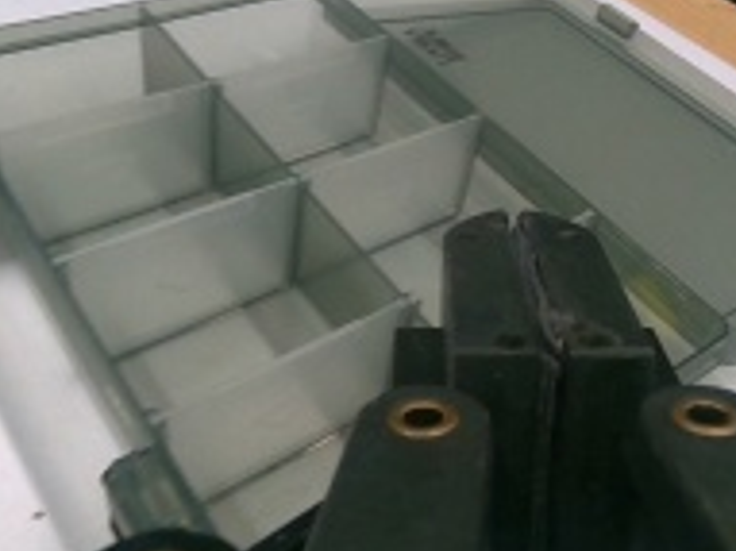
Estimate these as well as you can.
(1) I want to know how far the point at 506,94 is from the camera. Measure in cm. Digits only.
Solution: 31.7
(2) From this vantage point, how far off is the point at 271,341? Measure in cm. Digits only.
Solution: 23.4
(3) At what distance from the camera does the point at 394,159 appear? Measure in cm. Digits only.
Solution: 23.7
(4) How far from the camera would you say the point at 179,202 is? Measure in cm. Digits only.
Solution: 26.6
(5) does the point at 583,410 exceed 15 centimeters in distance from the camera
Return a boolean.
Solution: False
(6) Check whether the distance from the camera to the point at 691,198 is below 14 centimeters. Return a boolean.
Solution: False
